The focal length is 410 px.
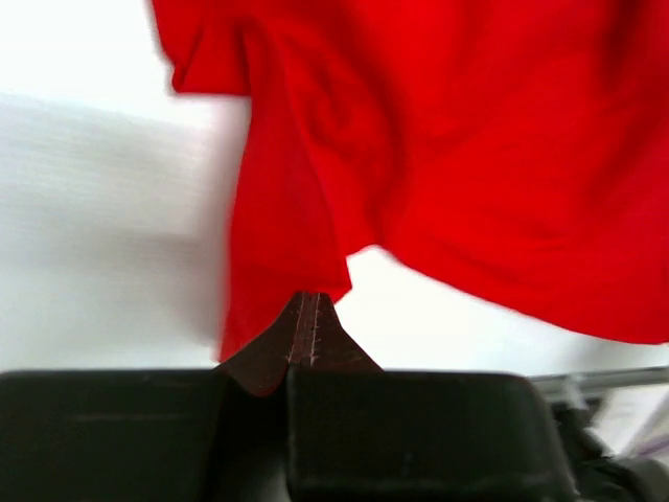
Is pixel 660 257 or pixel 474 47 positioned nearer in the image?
pixel 474 47

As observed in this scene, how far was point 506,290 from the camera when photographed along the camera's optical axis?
374mm

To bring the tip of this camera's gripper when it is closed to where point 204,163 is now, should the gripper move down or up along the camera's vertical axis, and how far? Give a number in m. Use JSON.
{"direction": "up", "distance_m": 0.066}

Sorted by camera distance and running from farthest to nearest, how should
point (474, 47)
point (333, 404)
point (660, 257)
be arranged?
point (660, 257) > point (474, 47) > point (333, 404)

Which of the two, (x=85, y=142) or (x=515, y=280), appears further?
(x=515, y=280)

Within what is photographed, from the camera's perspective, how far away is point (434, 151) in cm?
25.8

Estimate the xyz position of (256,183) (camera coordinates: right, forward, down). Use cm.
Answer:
(-3.7, 22.0, -3.8)

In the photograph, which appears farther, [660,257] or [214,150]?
[660,257]

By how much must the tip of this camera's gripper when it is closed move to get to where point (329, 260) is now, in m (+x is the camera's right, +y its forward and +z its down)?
(0.007, 0.052, -0.014)

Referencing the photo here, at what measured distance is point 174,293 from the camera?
0.255 meters

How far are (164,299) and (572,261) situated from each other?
0.365m

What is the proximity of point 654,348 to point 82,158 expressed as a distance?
0.710 metres

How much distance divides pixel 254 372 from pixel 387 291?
25.3 centimetres

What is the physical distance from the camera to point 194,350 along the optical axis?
0.282 m

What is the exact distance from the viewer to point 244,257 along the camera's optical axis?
0.738 ft

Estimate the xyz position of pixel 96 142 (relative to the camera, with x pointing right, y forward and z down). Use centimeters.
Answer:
(-11.3, 19.9, -5.5)

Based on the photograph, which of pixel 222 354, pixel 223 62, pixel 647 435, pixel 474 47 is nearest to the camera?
pixel 223 62

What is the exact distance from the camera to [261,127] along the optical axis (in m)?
0.211

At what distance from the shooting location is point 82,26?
0.175 meters

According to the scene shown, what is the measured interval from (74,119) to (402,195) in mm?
183

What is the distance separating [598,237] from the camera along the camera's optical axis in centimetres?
38.6

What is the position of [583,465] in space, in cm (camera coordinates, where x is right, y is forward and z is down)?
(30.0, 47.2, 24.6)

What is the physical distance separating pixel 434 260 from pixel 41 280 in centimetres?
25.8

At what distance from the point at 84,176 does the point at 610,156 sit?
0.377 metres

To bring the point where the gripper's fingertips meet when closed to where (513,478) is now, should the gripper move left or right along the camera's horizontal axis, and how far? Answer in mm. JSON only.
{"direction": "right", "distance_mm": 19}

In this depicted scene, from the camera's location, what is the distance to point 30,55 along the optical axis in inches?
6.85

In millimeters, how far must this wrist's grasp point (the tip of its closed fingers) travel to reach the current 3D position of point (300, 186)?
80
